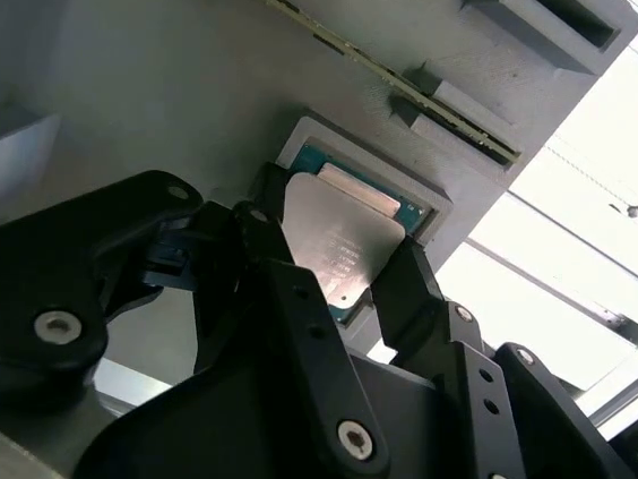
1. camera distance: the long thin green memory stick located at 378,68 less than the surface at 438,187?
Yes
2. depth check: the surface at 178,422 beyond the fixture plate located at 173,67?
No
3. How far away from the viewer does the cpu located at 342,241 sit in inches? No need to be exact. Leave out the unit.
6
